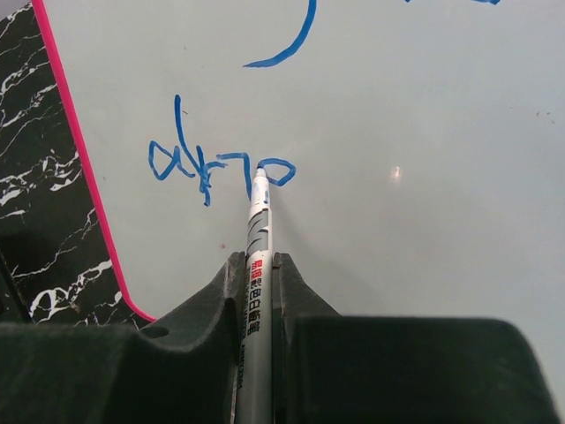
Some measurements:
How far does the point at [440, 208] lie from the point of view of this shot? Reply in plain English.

That's 178mm.

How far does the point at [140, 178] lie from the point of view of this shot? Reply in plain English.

That's 219mm.

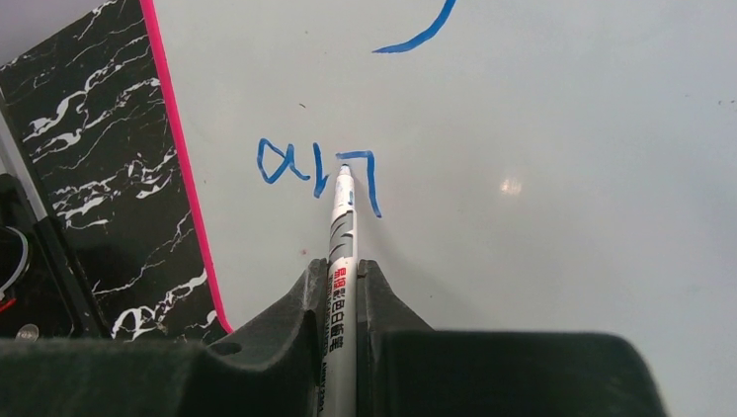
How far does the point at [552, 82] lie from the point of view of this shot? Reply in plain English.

That's 149mm.

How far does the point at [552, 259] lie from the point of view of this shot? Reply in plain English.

That's 186mm.

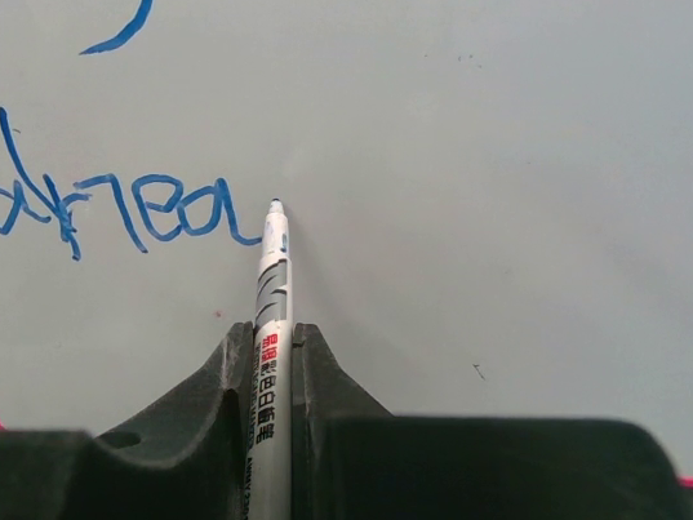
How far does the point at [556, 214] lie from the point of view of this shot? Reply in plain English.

That's 196mm.

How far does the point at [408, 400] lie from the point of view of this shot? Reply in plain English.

That's 243mm.

